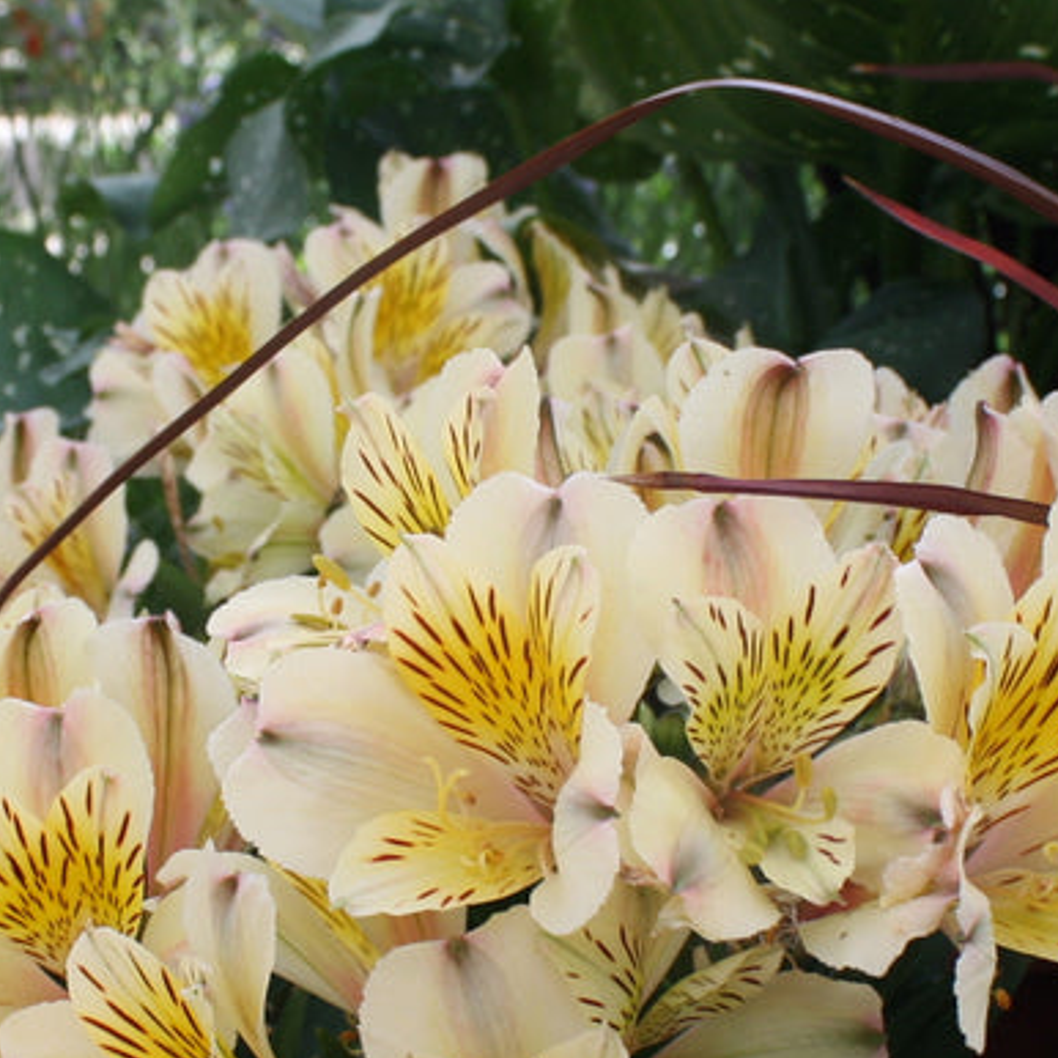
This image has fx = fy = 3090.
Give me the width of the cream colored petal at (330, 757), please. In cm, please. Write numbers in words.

Three centimetres

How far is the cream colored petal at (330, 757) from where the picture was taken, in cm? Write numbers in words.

Forty-four centimetres

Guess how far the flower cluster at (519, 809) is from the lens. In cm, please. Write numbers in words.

Forty-six centimetres

